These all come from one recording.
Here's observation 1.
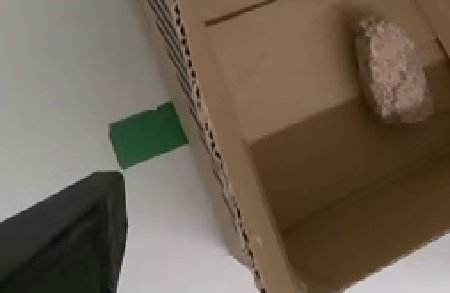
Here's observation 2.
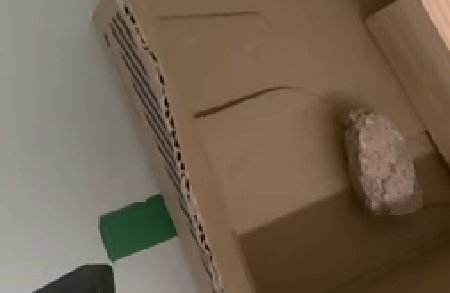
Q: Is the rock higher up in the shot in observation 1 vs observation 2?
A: Yes.
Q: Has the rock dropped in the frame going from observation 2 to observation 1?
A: No.
